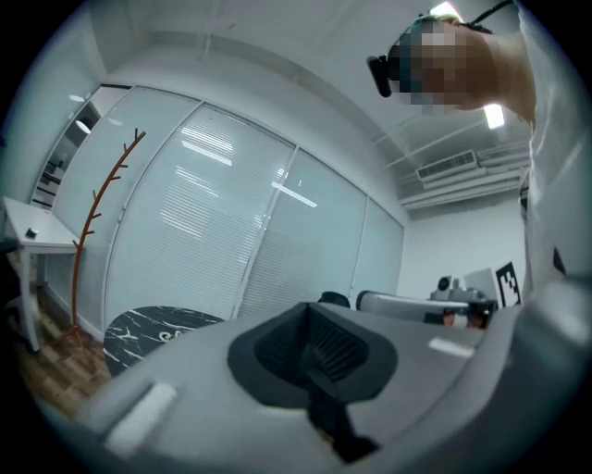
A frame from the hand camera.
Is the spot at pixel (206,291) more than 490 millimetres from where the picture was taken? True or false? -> true
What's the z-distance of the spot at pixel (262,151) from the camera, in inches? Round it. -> 48 inches, roughly.
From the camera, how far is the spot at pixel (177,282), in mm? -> Looks like 844 millimetres.
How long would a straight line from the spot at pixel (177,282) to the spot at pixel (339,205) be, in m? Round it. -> 1.73 metres
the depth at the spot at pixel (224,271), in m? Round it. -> The depth is 1.01 metres.
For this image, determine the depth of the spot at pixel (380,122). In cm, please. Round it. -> That's 153 centimetres.
